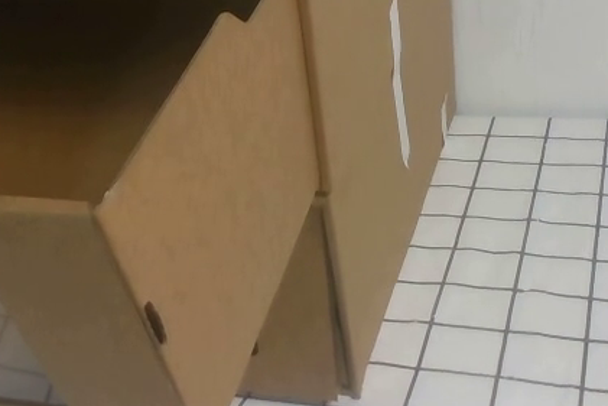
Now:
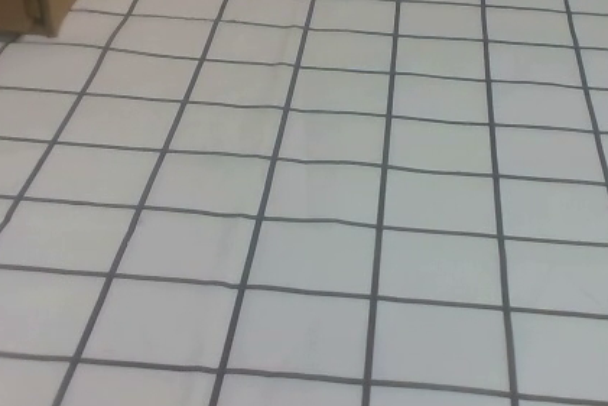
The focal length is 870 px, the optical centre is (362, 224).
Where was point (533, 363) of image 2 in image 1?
out of view
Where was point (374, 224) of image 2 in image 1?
out of view
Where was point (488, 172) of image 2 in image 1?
out of view
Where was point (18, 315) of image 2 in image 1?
out of view
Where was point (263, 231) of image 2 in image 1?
out of view
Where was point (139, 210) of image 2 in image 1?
out of view
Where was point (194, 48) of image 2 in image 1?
out of view
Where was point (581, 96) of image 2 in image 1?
out of view
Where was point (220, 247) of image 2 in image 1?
out of view
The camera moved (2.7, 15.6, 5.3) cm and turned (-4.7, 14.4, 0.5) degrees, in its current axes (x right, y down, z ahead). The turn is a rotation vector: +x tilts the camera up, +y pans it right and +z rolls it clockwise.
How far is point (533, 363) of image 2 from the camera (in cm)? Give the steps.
In image 1: out of view, so can't triangulate
Depth ≈ 29.9 cm
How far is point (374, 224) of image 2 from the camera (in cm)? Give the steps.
In image 1: out of view, so can't triangulate
Depth ≈ 34.9 cm
